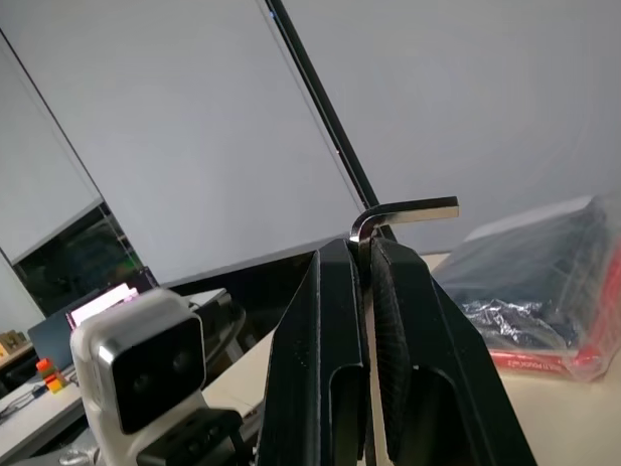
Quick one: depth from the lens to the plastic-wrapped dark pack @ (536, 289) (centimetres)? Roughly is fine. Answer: 36 cm
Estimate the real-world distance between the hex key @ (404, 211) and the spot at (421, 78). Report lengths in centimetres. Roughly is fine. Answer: 78 cm
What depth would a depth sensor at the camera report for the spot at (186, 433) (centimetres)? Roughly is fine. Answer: 16 cm
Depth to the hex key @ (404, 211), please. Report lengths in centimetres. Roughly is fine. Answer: 10 cm
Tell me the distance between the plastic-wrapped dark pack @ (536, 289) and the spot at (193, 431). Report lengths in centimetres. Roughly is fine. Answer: 32 cm
